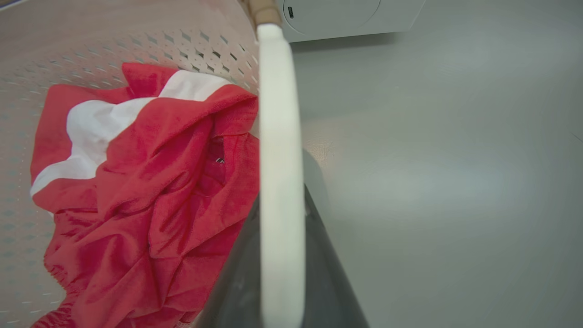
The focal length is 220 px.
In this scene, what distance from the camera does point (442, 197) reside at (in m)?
0.177

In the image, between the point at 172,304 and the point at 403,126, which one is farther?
the point at 403,126

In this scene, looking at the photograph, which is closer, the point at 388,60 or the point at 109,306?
the point at 109,306

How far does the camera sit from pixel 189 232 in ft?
0.479

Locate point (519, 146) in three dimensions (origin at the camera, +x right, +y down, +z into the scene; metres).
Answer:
(0.174, -0.026, 0.165)

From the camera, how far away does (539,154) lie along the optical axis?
0.161m

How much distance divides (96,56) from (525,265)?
36.5 cm

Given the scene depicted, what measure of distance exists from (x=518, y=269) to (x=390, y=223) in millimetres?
98

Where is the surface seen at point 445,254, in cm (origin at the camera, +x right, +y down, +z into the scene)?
(12.0, 5.8, 17.4)

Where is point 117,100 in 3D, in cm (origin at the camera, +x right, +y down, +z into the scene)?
(-13.7, -6.3, 17.2)

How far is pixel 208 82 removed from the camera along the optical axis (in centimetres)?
16.1

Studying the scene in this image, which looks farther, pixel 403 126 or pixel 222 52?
pixel 403 126

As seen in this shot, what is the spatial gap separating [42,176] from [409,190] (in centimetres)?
28.8

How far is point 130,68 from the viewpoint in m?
0.160

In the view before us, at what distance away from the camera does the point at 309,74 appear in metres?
0.208

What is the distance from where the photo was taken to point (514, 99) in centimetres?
16.8

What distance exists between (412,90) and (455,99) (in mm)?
33

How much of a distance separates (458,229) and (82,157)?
0.294 meters

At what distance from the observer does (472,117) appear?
175 millimetres

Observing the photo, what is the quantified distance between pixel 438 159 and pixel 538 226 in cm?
8.6

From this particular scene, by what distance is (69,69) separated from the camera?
0.174 m
